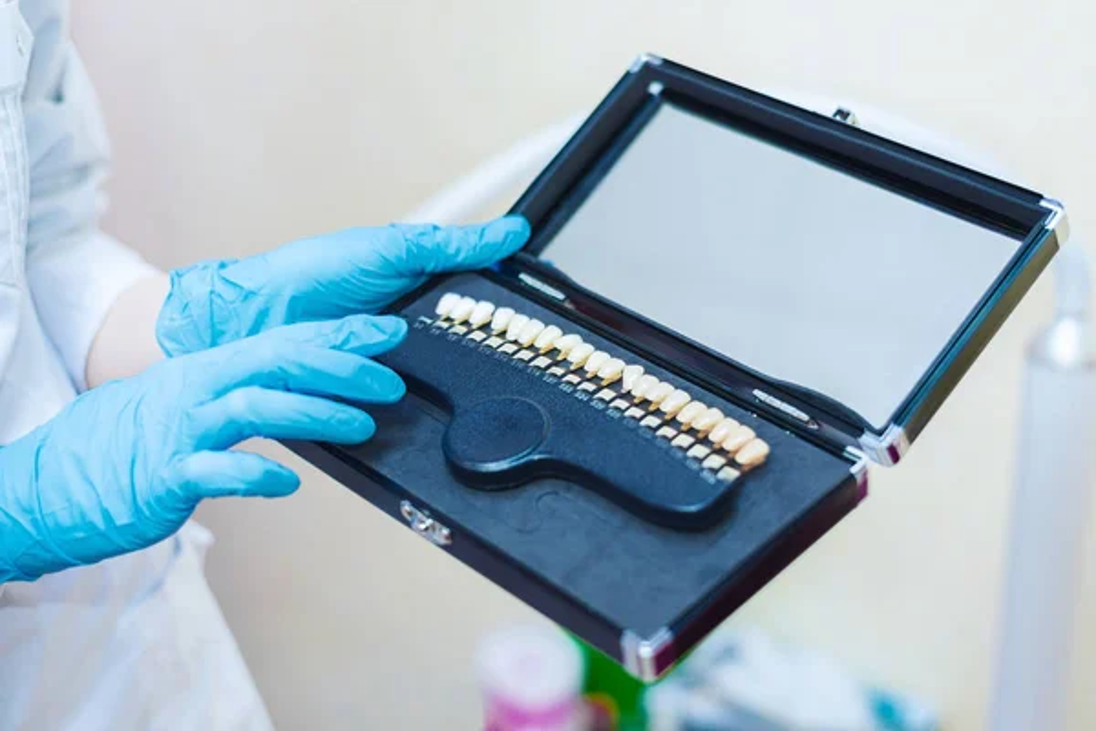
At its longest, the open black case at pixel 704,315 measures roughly 0.27 m.
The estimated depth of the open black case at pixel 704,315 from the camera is 0.86 m.
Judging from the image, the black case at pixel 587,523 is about 0.26 m long.
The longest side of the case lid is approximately 0.21 m.
